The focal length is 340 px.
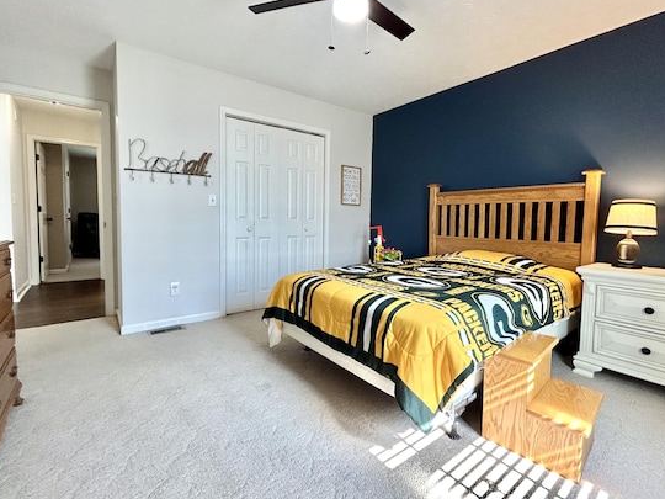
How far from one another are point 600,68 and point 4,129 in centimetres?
588

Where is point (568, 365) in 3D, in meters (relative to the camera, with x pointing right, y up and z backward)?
(1.70, -0.83, -2.36)

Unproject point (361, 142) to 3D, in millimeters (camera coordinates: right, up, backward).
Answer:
(400, 1453, -4493)

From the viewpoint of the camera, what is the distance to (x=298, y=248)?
13.5 feet

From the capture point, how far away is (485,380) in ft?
5.12

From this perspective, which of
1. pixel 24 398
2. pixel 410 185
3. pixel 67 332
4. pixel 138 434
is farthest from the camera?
pixel 410 185

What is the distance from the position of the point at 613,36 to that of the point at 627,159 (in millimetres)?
942

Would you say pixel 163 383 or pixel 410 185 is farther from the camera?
pixel 410 185

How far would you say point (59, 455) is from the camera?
1.51 m

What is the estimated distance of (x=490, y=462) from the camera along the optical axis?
4.72 ft

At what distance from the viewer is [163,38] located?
8.89ft

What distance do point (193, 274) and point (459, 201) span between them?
9.25 feet

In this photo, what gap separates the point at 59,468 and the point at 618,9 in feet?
13.2

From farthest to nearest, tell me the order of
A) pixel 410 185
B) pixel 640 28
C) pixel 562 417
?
pixel 410 185 > pixel 640 28 > pixel 562 417

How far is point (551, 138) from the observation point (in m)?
2.84

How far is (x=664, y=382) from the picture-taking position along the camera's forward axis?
6.27 feet

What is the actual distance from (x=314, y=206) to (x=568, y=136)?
267 centimetres

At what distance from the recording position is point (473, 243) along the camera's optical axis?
339 centimetres

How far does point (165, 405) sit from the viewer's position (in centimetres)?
189

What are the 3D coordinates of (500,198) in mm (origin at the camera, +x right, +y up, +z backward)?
(1626, 490, -3166)

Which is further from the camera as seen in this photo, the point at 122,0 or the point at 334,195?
the point at 334,195

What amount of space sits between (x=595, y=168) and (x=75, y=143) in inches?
245

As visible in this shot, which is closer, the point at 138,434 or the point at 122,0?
the point at 138,434
